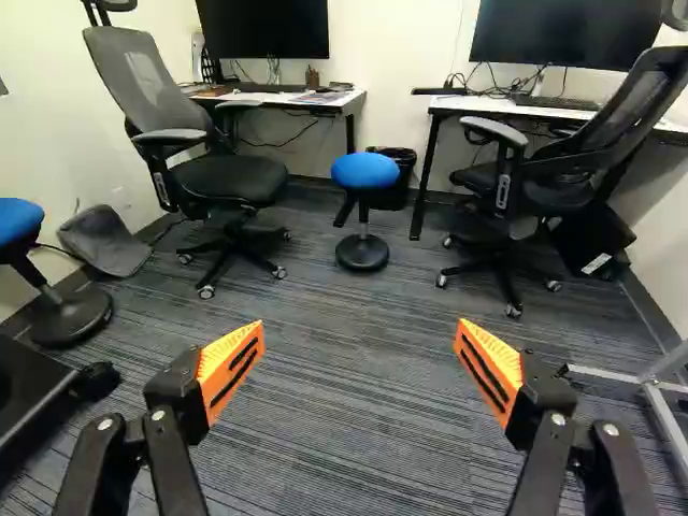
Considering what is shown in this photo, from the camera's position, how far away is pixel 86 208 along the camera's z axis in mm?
1357

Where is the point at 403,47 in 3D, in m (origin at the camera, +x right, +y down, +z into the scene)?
(0.315, -1.368, 1.561)

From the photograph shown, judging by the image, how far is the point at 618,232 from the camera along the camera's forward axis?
1332mm

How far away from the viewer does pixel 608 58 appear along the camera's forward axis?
4.016 ft

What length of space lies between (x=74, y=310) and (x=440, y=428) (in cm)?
164.1

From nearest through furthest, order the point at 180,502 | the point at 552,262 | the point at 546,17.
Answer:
the point at 180,502 → the point at 546,17 → the point at 552,262

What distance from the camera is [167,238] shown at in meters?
1.74

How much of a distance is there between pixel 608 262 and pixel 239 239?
2.14m

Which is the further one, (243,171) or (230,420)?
(243,171)

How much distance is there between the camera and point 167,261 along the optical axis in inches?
61.37

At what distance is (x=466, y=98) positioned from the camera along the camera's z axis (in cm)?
143.8

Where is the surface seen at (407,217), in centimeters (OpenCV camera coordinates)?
(42.5, -39.9, 196.6)

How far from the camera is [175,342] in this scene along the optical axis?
3.731ft

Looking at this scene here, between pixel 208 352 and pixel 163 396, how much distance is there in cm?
3.4

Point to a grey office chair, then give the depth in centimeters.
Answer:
(231, 177), 115.5 centimeters

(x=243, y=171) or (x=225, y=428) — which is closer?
(x=225, y=428)

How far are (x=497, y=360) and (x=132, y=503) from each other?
44.39 inches

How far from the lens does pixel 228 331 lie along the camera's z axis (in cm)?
118.3
